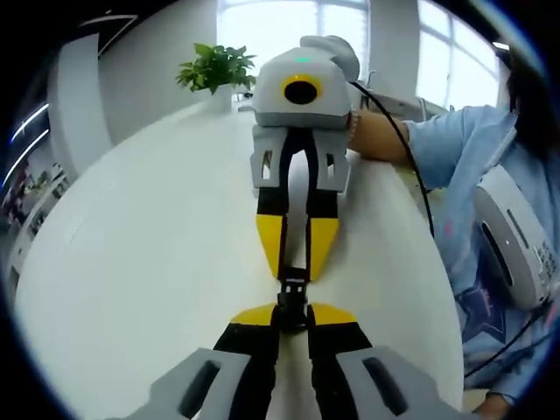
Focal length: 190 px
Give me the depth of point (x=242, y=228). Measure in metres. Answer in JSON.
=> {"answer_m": 0.175}
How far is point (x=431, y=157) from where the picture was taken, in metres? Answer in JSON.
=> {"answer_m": 0.224}
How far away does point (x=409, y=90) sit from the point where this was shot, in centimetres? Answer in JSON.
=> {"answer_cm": 139.0}
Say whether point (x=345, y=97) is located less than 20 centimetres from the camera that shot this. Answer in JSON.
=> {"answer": true}
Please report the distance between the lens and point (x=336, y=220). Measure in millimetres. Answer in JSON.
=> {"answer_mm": 138}
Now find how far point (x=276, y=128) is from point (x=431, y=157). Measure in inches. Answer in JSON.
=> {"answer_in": 10.2}
